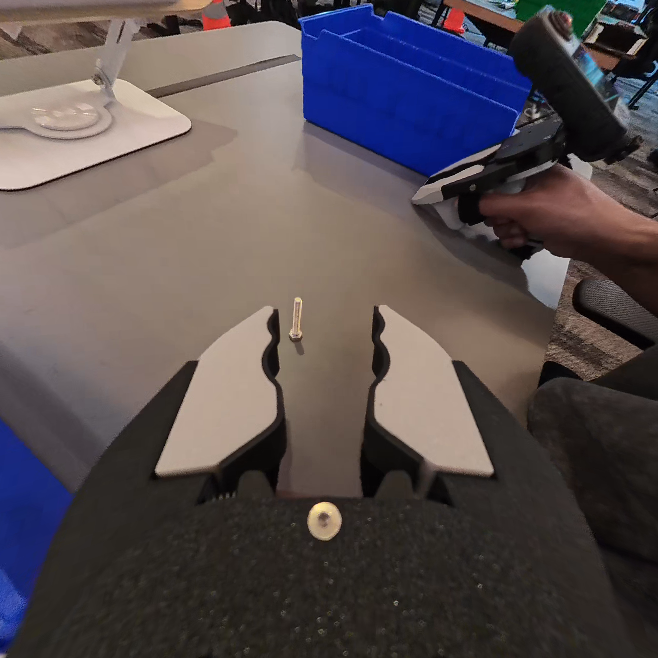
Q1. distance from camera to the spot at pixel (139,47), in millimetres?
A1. about 459 mm

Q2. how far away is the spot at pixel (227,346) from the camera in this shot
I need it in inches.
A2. about 3.8 in

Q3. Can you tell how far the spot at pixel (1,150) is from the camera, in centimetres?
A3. about 28.0 cm

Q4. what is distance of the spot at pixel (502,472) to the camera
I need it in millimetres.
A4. about 60 mm

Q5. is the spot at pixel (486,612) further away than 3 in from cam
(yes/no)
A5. no

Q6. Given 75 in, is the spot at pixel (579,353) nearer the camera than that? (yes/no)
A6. yes

